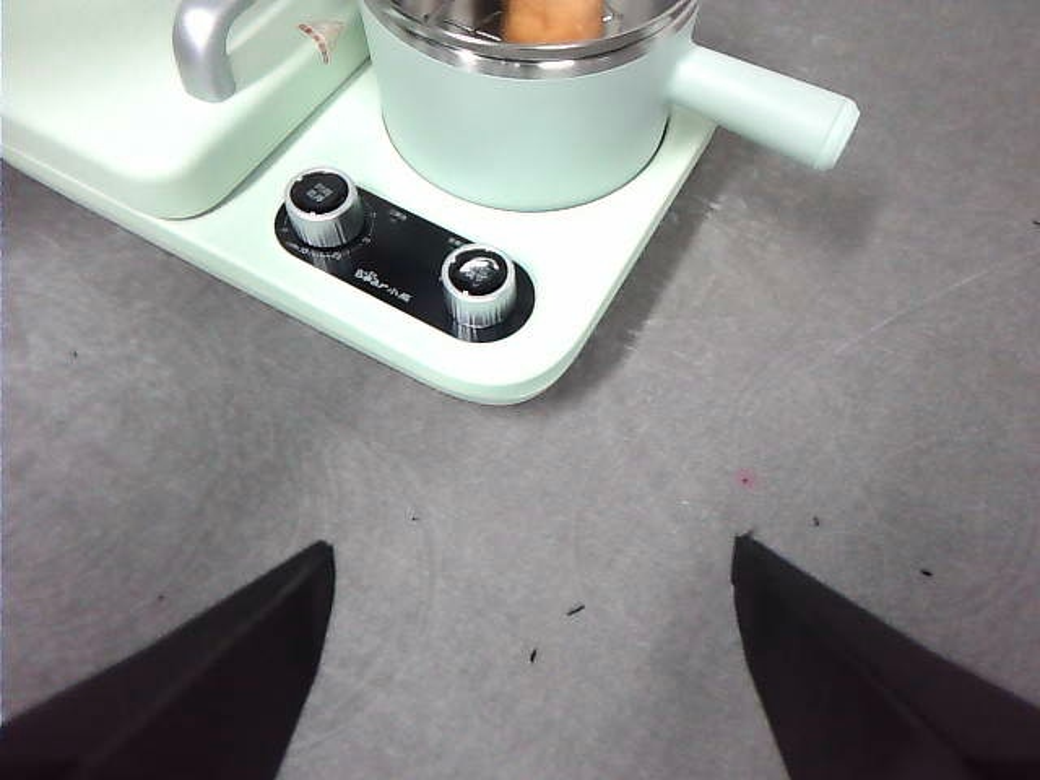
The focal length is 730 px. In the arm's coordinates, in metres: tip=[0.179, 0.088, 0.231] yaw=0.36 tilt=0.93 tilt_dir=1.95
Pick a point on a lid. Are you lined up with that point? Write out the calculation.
Lid: pixel (103, 114)
Where the gripper would land, going straight down: (541, 732)
Offset right in the image: about -0.204 m
Offset up in the image: about 0.248 m
Image right, in the arm's axes = (cos(yaw), sin(yaw)) = (cos(0.36), sin(0.36)) = (0.936, 0.352)
Image up, in the arm's axes = (-sin(yaw), cos(yaw)) = (-0.352, 0.936)
Move = offset right * image right + offset up * image up = -0.204 * (0.936, 0.352) + 0.248 * (-0.352, 0.936) = (-0.278, 0.160) m
Goal = tip + move = (0.179, 0.088) + (-0.278, 0.160) = (-0.099, 0.248) m
Length of the move = sqrt((-0.278)^2 + 0.160^2) = 0.321 m
Lined up (within 0.02 m)? 0.321 >= 0.02, so no
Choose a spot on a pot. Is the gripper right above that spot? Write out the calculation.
Pot: pixel (511, 125)
Where the gripper would land, going straight down: (541, 732)
Offset right in the image: about -0.014 m
Offset up in the image: about 0.225 m
Image right, in the arm's axes = (cos(yaw), sin(yaw)) = (cos(0.36), sin(0.36)) = (0.936, 0.352)
Image up, in the arm's axes = (-sin(yaw), cos(yaw)) = (-0.352, 0.936)
Move = offset right * image right + offset up * image up = -0.014 * (0.936, 0.352) + 0.225 * (-0.352, 0.936) = (-0.092, 0.206) m
Goal = tip + move = (0.179, 0.088) + (-0.092, 0.206) = (0.087, 0.294) m
Length of the move = sqrt((-0.092)^2 + 0.206^2) = 0.226 m
Lined up (within 0.02 m)? 0.226 >= 0.02, so no
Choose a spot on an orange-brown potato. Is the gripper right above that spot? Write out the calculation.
Orange-brown potato: pixel (550, 25)
Where the gripper would land, going straight down: (541, 732)
Offset right in the image: about 0.003 m
Offset up in the image: about 0.264 m
Image right, in the arm's axes = (cos(yaw), sin(yaw)) = (cos(0.36), sin(0.36)) = (0.936, 0.352)
Image up, in the arm's axes = (-sin(yaw), cos(yaw)) = (-0.352, 0.936)
Move = offset right * image right + offset up * image up = 0.003 * (0.936, 0.352) + 0.264 * (-0.352, 0.936) = (-0.090, 0.248) m
Goal = tip + move = (0.179, 0.088) + (-0.090, 0.248) = (0.089, 0.336) m
Length of the move = sqrt((-0.090)^2 + 0.248^2) = 0.264 m
Lined up (within 0.02 m)? 0.264 >= 0.02, so no
